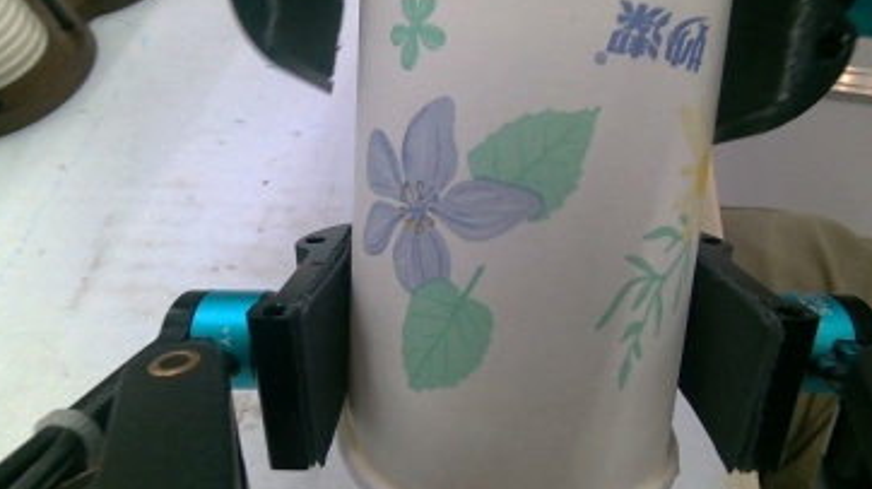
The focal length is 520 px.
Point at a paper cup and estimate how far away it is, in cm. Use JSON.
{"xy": [543, 71], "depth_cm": 6.4}
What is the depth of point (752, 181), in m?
0.862
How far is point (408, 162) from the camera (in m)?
0.071
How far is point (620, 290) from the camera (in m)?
0.072
